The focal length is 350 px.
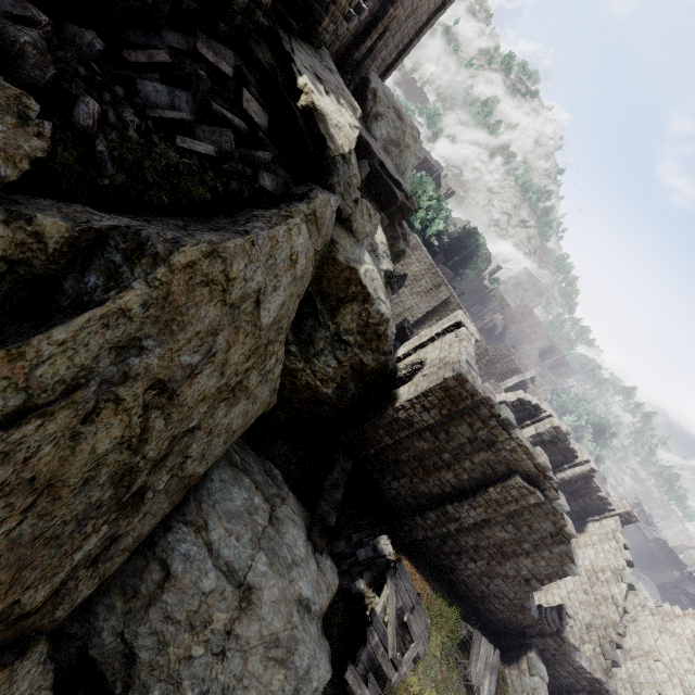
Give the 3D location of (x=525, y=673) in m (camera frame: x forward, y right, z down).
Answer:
(16.45, 8.41, 15.45)

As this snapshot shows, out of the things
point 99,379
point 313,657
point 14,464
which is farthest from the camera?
point 313,657

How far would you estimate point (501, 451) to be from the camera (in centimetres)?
1321

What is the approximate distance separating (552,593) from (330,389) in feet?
74.6

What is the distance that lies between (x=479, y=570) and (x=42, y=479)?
1812cm

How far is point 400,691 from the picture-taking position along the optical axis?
11781 millimetres

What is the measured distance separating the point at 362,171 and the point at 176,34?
33.0ft

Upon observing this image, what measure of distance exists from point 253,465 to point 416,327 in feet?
89.2

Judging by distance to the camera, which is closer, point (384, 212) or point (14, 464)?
point (14, 464)

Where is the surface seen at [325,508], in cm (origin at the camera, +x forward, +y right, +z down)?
(1207, -77, 560)

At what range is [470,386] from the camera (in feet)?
39.2

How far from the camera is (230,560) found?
27.3 feet

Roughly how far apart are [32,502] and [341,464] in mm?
10879

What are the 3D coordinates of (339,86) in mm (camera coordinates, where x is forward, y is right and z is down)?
(11414, -268, -8578)

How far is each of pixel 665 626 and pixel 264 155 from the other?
33.9m

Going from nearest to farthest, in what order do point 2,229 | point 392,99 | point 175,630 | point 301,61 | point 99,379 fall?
1. point 2,229
2. point 99,379
3. point 175,630
4. point 301,61
5. point 392,99

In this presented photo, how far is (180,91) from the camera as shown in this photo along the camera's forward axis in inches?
251

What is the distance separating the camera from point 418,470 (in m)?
14.7

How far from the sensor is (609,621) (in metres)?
19.8

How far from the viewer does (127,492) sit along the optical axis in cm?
577

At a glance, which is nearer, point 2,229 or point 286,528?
point 2,229

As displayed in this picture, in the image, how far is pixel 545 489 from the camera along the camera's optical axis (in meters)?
13.5

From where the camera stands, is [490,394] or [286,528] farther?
[490,394]
